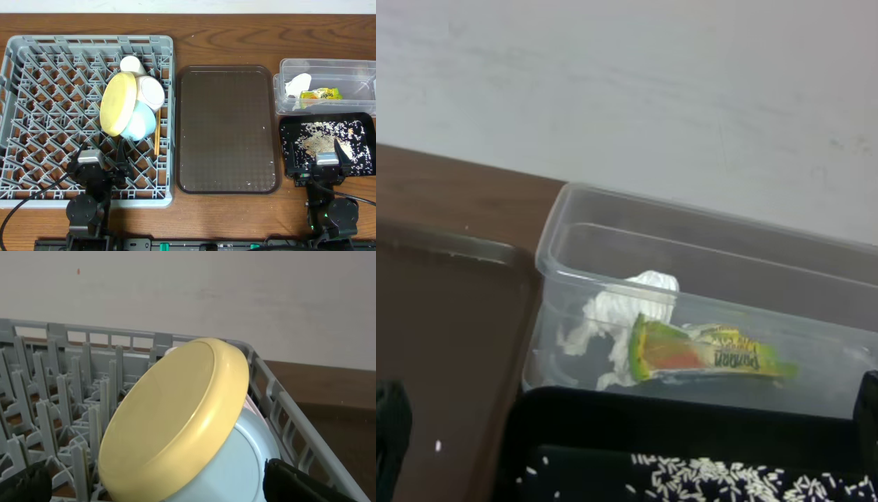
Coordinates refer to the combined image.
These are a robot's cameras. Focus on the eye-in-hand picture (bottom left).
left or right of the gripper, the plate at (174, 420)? That's right.
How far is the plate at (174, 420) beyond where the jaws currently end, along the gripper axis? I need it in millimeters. Around 80 mm to go.
